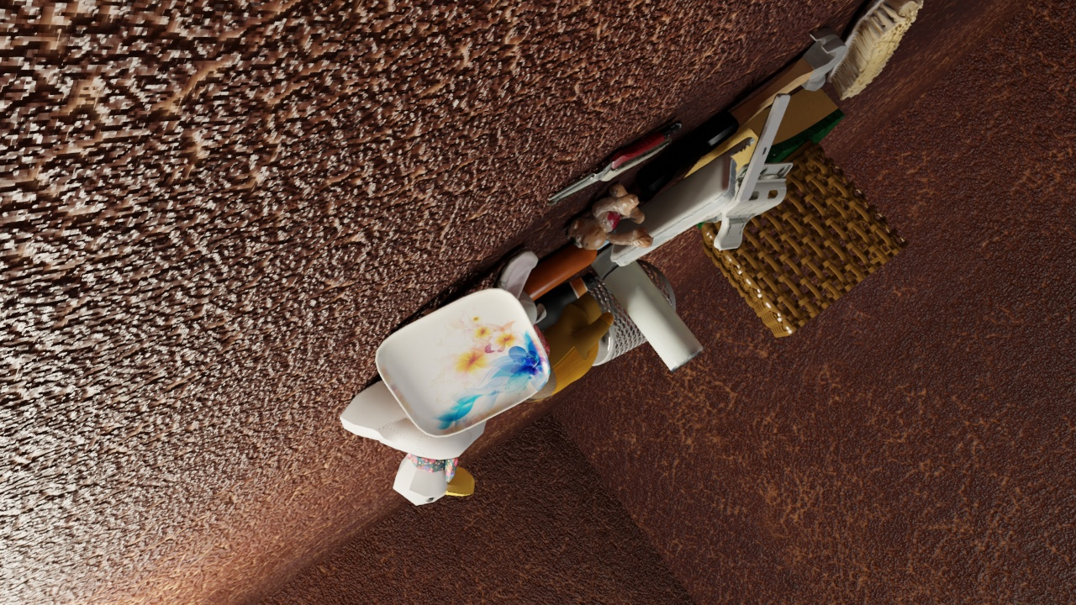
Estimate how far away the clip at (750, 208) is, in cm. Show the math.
Edge pixels: (792, 163), (713, 245)
Actual size across the view ≈ 16.5 cm
Apparent size = √((792 - 713)² + (245 - 163)²) = 114 px
Focal length ≈ 770 px
Distance = focal length × actual size / apparent size = 770 × 16.5 / 114 = 111.4 cm
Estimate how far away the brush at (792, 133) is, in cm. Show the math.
Edge pixels: (687, 174), (827, 94)
Actual size across the view ≈ 26.0 cm
Apparent size = √((827 - 687)² + (174 - 94)²) = 161 px
Distance = focal length × actual size / apparent size = 770 × 26.0 / 161 = 124.3 cm
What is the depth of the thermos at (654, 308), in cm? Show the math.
Edge pixels: (606, 249), (689, 360)
Actual size across the view ≈ 23.1 cm
Apparent size = √((689 - 606)² + (360 - 249)²) = 139 px
Distance = focal length × actual size / apparent size = 770 × 23.1 / 139 = 128.0 cm
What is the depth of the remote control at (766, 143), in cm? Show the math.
Edge pixels: (786, 94), (743, 204)
Actual size across the view ≈ 15.5 cm
Apparent size = √((786 - 743)² + (204 - 94)²) = 118 px
Distance = focal length × actual size / apparent size = 770 × 15.5 / 118 = 101.1 cm
